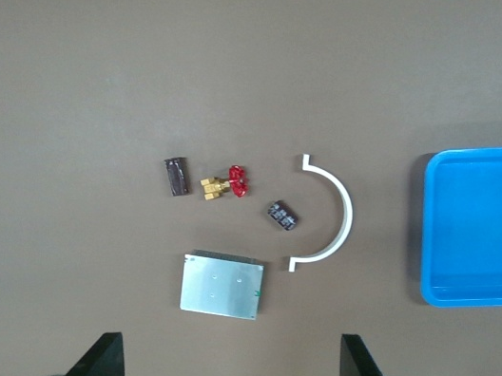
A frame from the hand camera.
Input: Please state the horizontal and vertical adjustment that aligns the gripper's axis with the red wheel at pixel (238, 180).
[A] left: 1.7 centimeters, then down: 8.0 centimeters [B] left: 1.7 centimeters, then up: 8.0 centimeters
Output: [B] left: 1.7 centimeters, then up: 8.0 centimeters
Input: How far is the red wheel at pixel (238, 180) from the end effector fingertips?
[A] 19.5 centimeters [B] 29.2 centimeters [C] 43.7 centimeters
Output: [C] 43.7 centimeters
